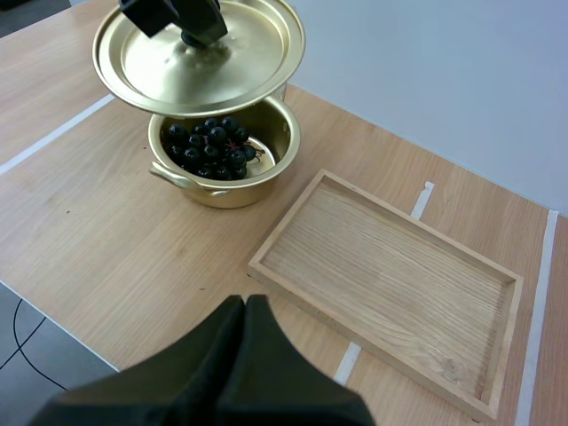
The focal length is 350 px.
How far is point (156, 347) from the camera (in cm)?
31.7
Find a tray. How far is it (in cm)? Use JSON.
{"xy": [382, 266], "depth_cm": 38.3}
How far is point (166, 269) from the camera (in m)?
0.359
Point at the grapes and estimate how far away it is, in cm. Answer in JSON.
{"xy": [213, 147], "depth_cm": 38.2}
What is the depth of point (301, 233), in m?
0.393
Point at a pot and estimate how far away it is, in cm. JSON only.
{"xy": [222, 191], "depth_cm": 34.9}
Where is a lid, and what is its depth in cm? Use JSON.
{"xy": [177, 71], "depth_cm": 26.5}
